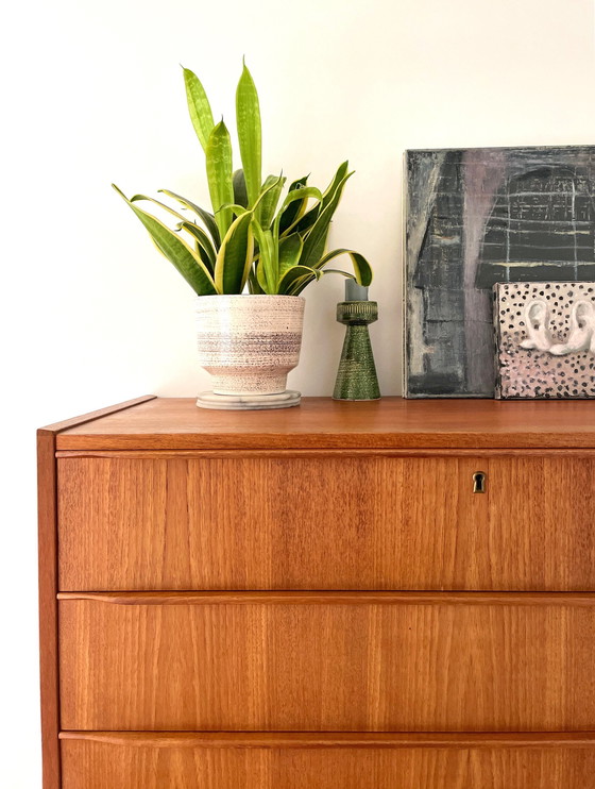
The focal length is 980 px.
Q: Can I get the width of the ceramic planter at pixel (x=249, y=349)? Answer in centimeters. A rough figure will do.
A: 16
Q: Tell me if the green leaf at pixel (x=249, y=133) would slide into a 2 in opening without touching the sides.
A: Yep
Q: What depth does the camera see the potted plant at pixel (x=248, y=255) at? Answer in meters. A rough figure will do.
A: 1.38
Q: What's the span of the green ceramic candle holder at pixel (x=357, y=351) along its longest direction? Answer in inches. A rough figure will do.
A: 7
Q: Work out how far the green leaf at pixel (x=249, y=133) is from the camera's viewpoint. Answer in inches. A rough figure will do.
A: 55
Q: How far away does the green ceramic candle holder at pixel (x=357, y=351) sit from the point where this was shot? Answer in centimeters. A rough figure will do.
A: 149
